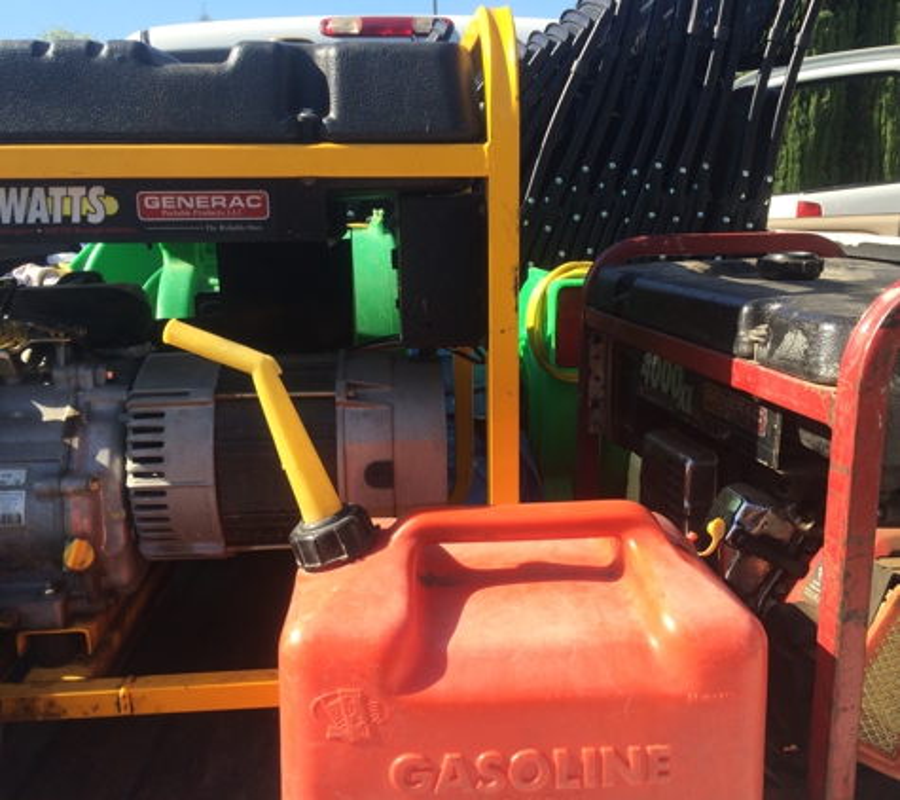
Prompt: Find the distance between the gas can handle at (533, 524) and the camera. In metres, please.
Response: roughly 0.763 meters

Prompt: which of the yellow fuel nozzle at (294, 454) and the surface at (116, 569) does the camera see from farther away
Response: the surface at (116, 569)

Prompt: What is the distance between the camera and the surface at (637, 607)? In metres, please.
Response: roughly 0.737 meters

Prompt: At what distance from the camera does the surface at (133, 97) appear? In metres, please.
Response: roughly 0.813 meters

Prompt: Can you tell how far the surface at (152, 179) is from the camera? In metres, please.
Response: roughly 0.819 meters

